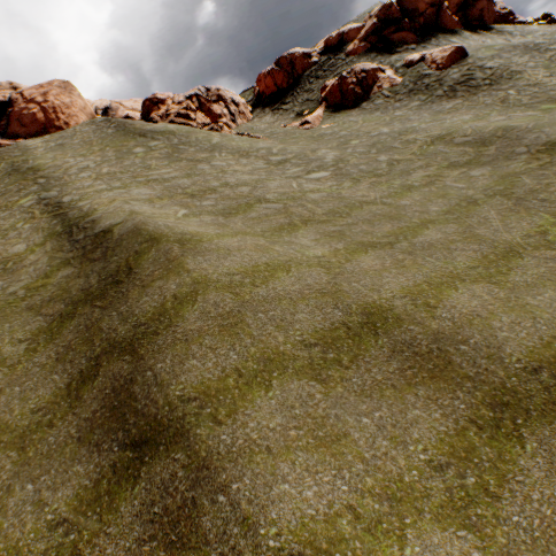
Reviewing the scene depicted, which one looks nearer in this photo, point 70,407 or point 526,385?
point 526,385

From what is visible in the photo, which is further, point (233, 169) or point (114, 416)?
point (233, 169)

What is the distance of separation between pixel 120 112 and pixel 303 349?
75.3 metres

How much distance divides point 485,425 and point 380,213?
1025 cm

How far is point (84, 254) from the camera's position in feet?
44.9

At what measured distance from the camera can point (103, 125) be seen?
32884 mm

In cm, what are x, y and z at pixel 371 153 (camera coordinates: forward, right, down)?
(2390, 579, -777)

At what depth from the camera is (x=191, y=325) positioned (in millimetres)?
9118

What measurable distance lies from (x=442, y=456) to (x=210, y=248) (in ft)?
28.2

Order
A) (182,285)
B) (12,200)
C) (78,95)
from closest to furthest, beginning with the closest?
1. (182,285)
2. (12,200)
3. (78,95)

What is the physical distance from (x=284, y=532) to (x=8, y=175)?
28272 millimetres

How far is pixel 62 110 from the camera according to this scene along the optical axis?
3520cm

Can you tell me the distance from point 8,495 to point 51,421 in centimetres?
164

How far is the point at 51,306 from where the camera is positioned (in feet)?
39.0

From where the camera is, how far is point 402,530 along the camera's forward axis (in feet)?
18.3

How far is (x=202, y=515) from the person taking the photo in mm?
5610

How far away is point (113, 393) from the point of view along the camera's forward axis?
8.01m

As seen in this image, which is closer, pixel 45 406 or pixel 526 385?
pixel 526 385

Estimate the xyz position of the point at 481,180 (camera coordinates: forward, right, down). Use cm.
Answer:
(1723, 902, -428)

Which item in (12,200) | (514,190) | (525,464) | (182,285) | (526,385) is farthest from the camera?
(12,200)

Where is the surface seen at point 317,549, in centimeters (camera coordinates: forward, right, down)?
(514, 56, 390)

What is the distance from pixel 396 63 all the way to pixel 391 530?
131 ft

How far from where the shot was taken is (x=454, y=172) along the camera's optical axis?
61.4ft
